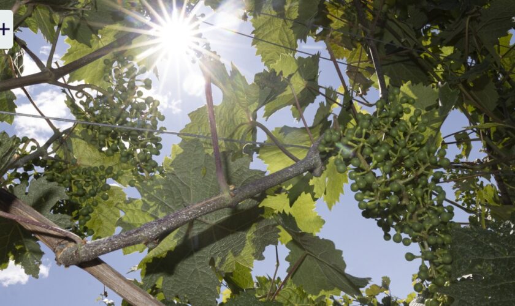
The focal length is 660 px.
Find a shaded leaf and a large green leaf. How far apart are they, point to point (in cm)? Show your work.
Shaded leaf: at (318, 264), depth ≈ 72.0 cm
Large green leaf: at (228, 108), depth ≈ 79.0 cm
Offset across the image ≈ 20.1 cm
Depth offset = 79.0 - 72.0 = 7.0 cm
Straight-line distance = √(offset across the image² + depth offset²) = √(20.1² + 7.0²) = 21.3 cm
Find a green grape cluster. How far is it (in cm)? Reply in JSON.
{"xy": [399, 180], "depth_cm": 58.3}
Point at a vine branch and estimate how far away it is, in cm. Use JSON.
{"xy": [189, 213], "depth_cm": 50.6}
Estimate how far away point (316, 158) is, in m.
0.59
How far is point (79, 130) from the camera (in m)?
0.84
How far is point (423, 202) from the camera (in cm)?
58.2
